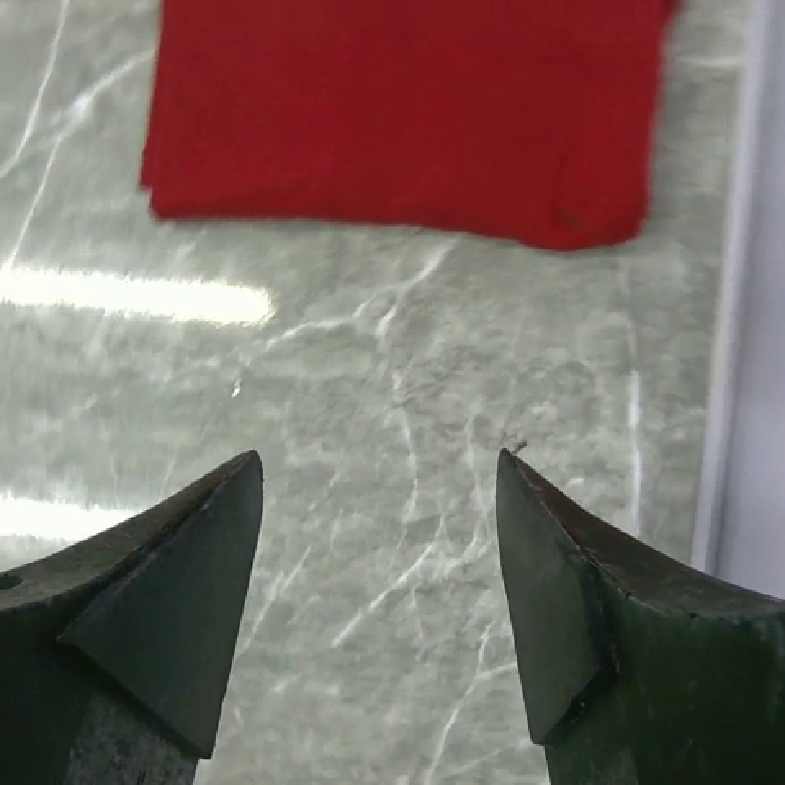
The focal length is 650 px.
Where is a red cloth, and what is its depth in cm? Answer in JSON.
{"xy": [496, 118], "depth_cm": 33.1}
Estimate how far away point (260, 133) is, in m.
0.344
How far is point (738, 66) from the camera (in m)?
0.348
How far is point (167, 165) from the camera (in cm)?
34.9
